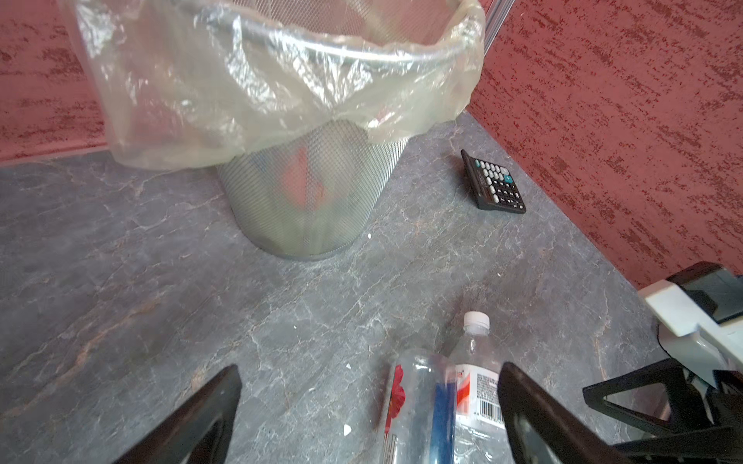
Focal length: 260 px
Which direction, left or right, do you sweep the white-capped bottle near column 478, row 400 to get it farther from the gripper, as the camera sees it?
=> Right.
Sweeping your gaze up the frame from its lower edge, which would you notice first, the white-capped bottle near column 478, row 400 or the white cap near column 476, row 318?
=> The white-capped bottle.
